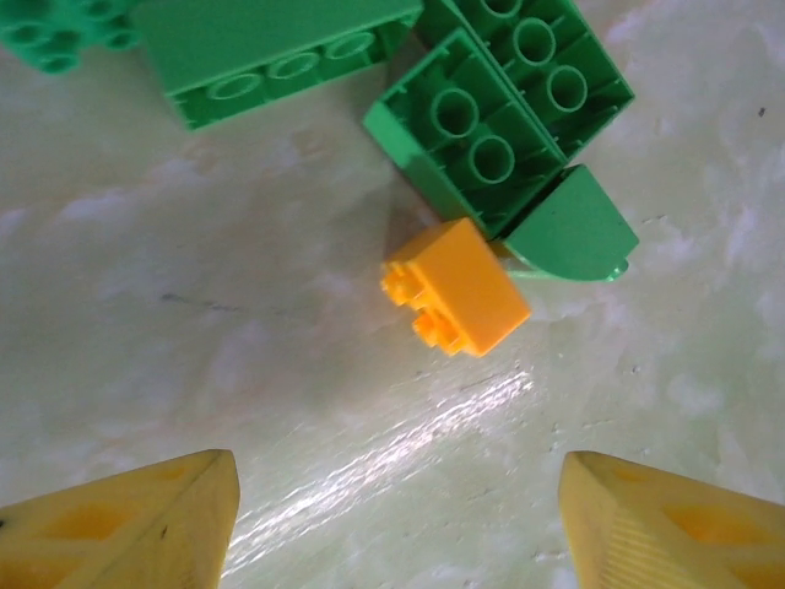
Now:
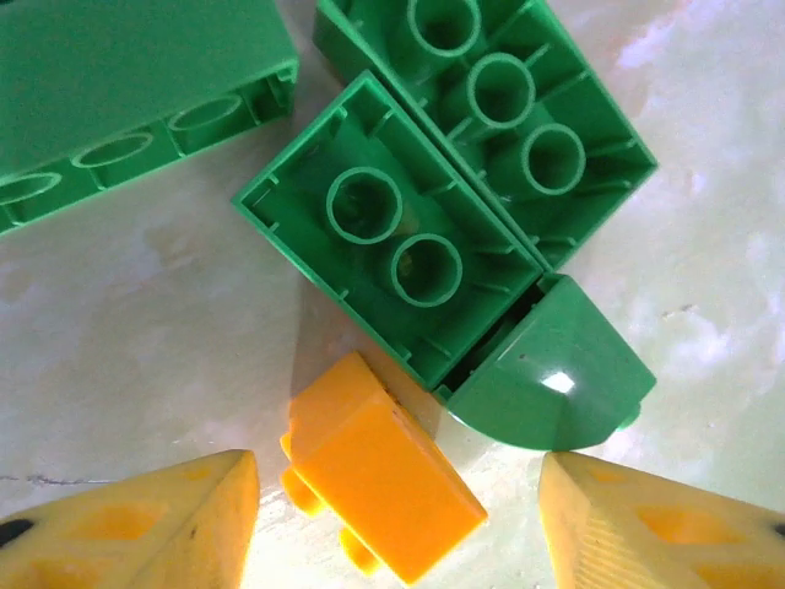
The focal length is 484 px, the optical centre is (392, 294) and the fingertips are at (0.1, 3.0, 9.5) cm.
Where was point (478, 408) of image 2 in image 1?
[526, 242]
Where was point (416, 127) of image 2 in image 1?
[488, 63]
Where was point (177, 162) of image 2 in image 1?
[315, 87]
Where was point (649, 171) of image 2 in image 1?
[629, 100]
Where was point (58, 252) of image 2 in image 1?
[234, 143]
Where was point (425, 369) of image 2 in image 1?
[490, 223]
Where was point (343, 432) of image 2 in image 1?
[442, 241]
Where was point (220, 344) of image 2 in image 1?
[337, 216]
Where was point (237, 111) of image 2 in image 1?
[365, 48]
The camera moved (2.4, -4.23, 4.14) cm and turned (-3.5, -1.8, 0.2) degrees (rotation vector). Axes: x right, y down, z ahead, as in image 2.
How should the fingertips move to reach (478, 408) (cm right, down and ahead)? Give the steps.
In image 1: (526, 242)
Lens distortion: small
Without the rotation = (526, 242) rotated by (3.5, 1.8, -0.2) degrees = (544, 211)
Disparity in y = 211 - 408 = -197 px
Pixels from centre = 211 - 294 = -83 px
Depth = (focal length · move down - pixels from centre · move ahead) / disparity = (484 · (-4.23) - (-83) · 4.14) / (-197) = (-2047.32 - (-343.62)) / (-197) = -1703.7 / (-197) = 8.6 cm
Right of the camera = (x - centre x) · depth / focal length = (478 - 392) · 8.6 / 484 = 1.5 cm
Down from the camera = (y - centre y) · depth / focal length = (408 - 294) · 8.6 / 484 = 2.0 cm
Offset = (right, down, depth) - fingertips = (1.5, 2.0, 8.6) - (0.1, 3.0, 9.5) = (1.4, -1.0, -0.9) cm
Between the fingers? maybe
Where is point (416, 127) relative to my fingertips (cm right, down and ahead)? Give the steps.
In image 1: (488, 63)
Lens distortion: small
Without the rotation = (488, 63) rotated by (3.5, 1.8, -0.2) degrees = (506, 23)
Disparity in y = 23 - 127 = -104 px
Pixels from centre = 23 - 294 = -271 px
Depth = (focal length · move down - pixels from centre · move ahead) / disparity = (484 · (-4.23) - (-271) · 4.14) / (-104) = (-2047.32 - (-1121.94)) / (-104) = -925.38 / (-104) = 8.9 cm
Right of the camera = (x - centre x) · depth / focal length = (416 - 392) · 8.9 / 484 = 0.4 cm
Down from the camera = (y - centre y) · depth / focal length = (127 - 294) · 8.9 / 484 = -3.1 cm
Offset = (right, down, depth) - fingertips = (0.4, -3.1, 8.9) - (0.1, 3.0, 9.5) = (0.3, -6.1, -0.6) cm
Between the fingers? no
